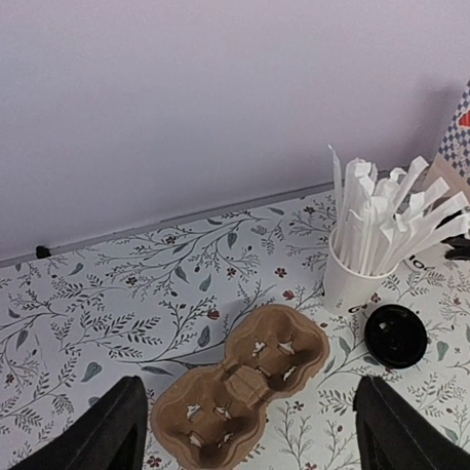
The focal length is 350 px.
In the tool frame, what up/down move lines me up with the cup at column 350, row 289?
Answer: 15.5 centimetres down.
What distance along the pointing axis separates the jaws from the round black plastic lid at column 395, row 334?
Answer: Approx. 25.5 centimetres.
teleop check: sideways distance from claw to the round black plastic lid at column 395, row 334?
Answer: 19.3 centimetres to the right.
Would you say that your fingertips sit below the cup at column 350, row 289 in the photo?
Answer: Yes.
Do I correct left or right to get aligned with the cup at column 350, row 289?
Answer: Right.
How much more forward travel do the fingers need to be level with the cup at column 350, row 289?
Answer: Approx. 25.4 centimetres.
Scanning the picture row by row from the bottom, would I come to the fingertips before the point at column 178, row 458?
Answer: No.
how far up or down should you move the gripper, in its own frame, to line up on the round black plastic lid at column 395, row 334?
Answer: 23.5 centimetres down.
